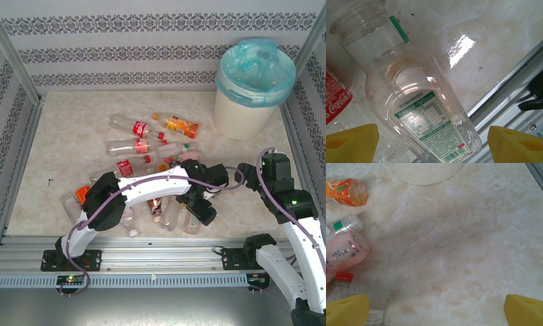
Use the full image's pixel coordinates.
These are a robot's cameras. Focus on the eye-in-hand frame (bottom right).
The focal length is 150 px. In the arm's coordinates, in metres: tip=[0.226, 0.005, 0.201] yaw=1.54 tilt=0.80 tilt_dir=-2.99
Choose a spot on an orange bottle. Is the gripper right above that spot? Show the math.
Orange bottle: at (338, 191)
Spot straight below the gripper: (455, 298)
Error right in the image ≈ -0.246 m
Error up in the image ≈ 0.227 m
Image right, in the arm's axes = (cos(yaw), sin(yaw)) = (cos(1.54), sin(1.54)) = (0.031, 1.000)
Image up, in the arm's axes = (-sin(yaw), cos(yaw)) = (-1.000, 0.031)
Move = error right × image right + error up × image up = -0.246 × (0.031, 1.000) + 0.227 × (-1.000, 0.031) = (-0.235, -0.239) m
Goal = tip + move = (0.226, 0.005) + (-0.235, -0.239) = (-0.009, -0.234) m
Distance to move = √((-0.235)² + (-0.239)²) = 0.335 m
Lined up (within 0.02 m)? 0.335 ≥ 0.02, so no
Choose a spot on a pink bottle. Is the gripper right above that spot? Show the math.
Pink bottle: at (342, 251)
Spot straight below the gripper: (455, 298)
Error right in the image ≈ -0.204 m
Error up in the image ≈ 0.083 m
Image right, in the arm's axes = (cos(yaw), sin(yaw)) = (cos(1.54), sin(1.54)) = (0.031, 1.000)
Image up, in the arm's axes = (-sin(yaw), cos(yaw)) = (-1.000, 0.031)
Move = error right × image right + error up × image up = -0.204 × (0.031, 1.000) + 0.083 × (-1.000, 0.031) = (-0.089, -0.201) m
Goal = tip + move = (0.226, 0.005) + (-0.089, -0.201) = (0.137, -0.196) m
Distance to move = √((-0.089)² + (-0.201)²) = 0.220 m
Lined up (within 0.02 m)? 0.220 ≥ 0.02, so no
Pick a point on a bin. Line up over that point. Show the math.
Bin: at (424, 167)
Spot straight below the gripper: (455, 298)
Error right in the image ≈ -0.049 m
Error up in the image ≈ 0.258 m
Image right, in the arm's axes = (cos(yaw), sin(yaw)) = (cos(1.54), sin(1.54)) = (0.031, 1.000)
Image up, in the arm's axes = (-sin(yaw), cos(yaw)) = (-1.000, 0.031)
Move = error right × image right + error up × image up = -0.049 × (0.031, 1.000) + 0.258 × (-1.000, 0.031) = (-0.260, -0.041) m
Goal = tip + move = (0.226, 0.005) + (-0.260, -0.041) = (-0.034, -0.036) m
Distance to move = √((-0.260)² + (-0.041)²) = 0.263 m
Lined up before moving (within 0.02 m)? 0.263 ≥ 0.02, so no
